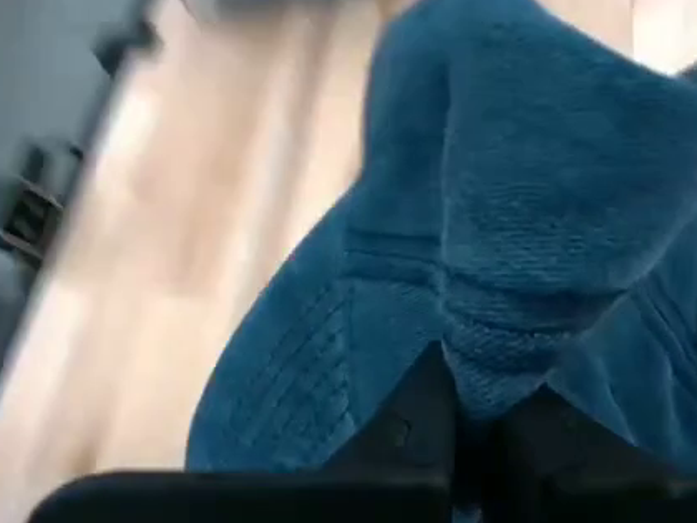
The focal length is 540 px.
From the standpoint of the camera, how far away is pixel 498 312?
0.076 metres

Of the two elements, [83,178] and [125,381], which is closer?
[125,381]

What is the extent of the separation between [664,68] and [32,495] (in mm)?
501

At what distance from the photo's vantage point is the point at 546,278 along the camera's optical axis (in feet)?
0.243

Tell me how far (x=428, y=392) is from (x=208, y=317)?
31.2 centimetres

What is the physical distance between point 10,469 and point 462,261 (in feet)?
1.303

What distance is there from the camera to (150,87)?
475 mm

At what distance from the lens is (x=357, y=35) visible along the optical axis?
436 millimetres

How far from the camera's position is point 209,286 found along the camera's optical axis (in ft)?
1.250

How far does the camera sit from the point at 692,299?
0.138m

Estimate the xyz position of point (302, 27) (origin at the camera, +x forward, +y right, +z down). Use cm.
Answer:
(45.5, -3.7, -19.5)

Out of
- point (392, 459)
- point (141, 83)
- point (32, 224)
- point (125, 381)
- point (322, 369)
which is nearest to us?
point (392, 459)

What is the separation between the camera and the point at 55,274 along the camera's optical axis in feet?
1.387

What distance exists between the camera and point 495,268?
76 mm

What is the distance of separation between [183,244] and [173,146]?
9.0 cm

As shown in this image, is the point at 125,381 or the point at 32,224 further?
the point at 32,224

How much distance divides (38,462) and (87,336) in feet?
0.276

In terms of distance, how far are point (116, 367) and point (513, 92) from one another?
14.29 inches

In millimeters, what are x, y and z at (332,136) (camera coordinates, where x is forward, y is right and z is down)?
(403, -11, -92)

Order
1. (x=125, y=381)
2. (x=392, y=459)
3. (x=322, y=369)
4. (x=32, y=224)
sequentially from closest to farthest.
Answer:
(x=392, y=459), (x=322, y=369), (x=125, y=381), (x=32, y=224)

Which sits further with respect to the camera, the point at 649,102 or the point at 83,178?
the point at 83,178

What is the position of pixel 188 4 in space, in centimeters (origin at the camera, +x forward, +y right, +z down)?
(49.0, -13.9, -22.6)

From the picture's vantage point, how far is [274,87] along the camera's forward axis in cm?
43.7
